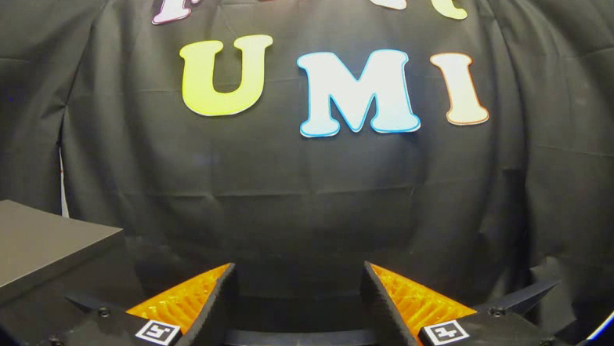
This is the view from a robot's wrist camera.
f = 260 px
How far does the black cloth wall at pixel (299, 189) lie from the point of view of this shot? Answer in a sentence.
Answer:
Measured from the camera, the black cloth wall at pixel (299, 189) is 0.71 m away.
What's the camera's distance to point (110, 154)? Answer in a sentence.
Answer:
Point (110, 154) lies at roughly 0.66 m from the camera.
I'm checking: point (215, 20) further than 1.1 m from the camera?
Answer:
No.
